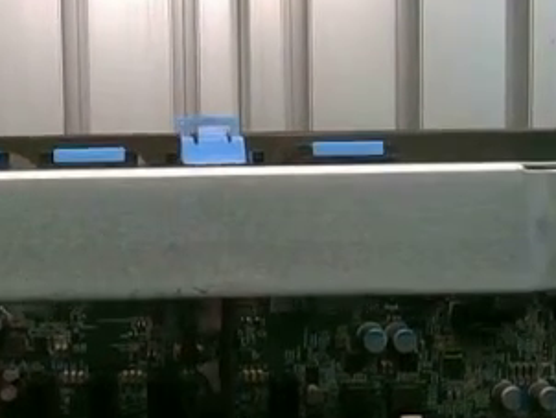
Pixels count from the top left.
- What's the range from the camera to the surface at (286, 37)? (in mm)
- Roughly 263 millimeters.
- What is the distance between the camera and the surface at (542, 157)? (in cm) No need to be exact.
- It's roughly 25 centimeters from the lens.
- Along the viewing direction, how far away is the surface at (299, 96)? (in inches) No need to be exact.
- Approximately 10 inches.
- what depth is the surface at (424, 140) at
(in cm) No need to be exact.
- Its depth is about 25 centimeters.
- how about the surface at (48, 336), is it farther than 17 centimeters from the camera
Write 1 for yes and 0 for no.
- 1
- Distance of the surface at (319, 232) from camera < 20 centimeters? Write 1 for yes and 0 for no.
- 1
